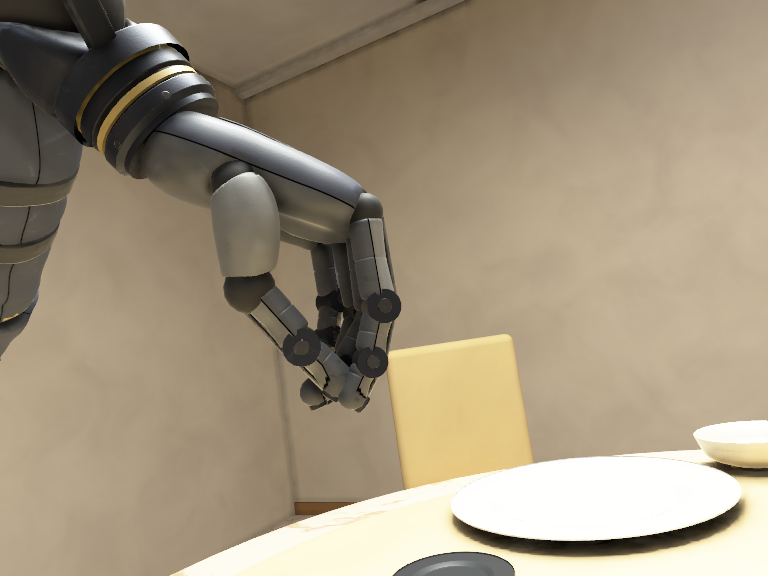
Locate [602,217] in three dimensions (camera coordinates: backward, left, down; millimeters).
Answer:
(-2858, -1129, -364)

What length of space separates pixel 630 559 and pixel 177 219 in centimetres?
318.2

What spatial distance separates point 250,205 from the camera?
0.230 m

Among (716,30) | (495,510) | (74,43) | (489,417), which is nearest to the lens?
(74,43)

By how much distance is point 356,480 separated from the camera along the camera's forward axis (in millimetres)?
3512

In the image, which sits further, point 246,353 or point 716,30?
point 246,353

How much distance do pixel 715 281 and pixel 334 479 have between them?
247.8cm

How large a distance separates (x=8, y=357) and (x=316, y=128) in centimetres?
225.9

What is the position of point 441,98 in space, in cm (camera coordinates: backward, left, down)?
(-330.3, -34.3, -113.2)

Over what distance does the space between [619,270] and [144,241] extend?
2.529 m

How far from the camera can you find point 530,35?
10.039 feet

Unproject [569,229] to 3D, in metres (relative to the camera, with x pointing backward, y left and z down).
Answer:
(-2.935, -0.984, -0.310)

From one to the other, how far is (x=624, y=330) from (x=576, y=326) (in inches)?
9.15

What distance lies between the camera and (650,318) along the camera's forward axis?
8.991 feet

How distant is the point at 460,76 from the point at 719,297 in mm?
1830

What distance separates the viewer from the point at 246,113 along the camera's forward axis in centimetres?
402.6

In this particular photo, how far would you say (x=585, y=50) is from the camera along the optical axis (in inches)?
114.95

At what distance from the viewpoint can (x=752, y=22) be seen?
2571mm

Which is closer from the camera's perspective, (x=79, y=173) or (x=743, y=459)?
(x=743, y=459)

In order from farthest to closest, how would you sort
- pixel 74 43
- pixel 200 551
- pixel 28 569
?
pixel 200 551, pixel 28 569, pixel 74 43

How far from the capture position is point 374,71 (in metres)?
3.527

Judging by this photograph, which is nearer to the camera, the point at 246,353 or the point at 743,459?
the point at 743,459

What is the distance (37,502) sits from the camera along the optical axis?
2.323 metres
